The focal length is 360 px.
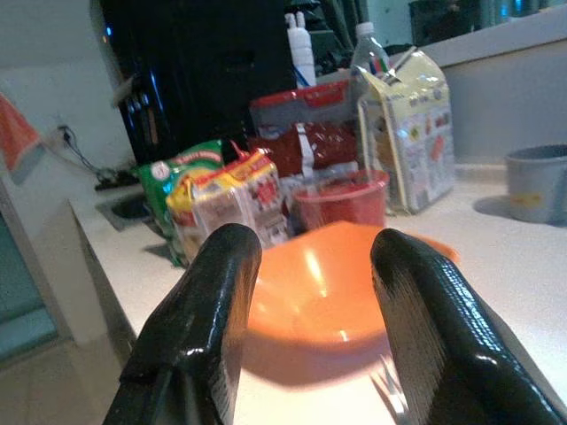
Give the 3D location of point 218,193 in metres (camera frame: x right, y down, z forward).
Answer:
(-0.083, -0.023, 0.444)

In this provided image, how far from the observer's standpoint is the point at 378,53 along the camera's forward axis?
0.575 meters

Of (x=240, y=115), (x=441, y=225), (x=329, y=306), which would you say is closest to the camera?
(x=329, y=306)

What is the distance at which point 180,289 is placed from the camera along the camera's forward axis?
70 millimetres

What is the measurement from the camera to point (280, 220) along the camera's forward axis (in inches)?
19.81

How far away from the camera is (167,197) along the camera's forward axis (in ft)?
1.528

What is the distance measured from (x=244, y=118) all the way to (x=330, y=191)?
0.813 ft

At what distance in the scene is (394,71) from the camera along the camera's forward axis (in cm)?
55.9

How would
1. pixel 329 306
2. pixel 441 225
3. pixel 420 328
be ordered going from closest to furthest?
pixel 420 328 < pixel 329 306 < pixel 441 225

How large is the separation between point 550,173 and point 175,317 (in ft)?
1.528

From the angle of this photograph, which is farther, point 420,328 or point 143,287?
point 143,287

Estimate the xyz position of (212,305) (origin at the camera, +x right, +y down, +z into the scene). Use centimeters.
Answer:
(-1.3, 1.7, 6.4)

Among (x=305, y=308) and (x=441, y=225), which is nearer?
(x=305, y=308)

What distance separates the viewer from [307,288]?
0.368 meters

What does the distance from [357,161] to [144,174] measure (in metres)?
0.310

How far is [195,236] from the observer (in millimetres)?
446

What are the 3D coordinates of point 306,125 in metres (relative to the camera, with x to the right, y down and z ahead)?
(0.030, -0.128, 0.530)

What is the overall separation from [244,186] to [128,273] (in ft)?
0.812

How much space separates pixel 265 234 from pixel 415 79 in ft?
1.073

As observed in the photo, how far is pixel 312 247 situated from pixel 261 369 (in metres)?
0.141

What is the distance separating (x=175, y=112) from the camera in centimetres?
57.0

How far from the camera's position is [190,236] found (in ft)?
1.492

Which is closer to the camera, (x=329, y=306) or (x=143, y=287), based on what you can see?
(x=329, y=306)
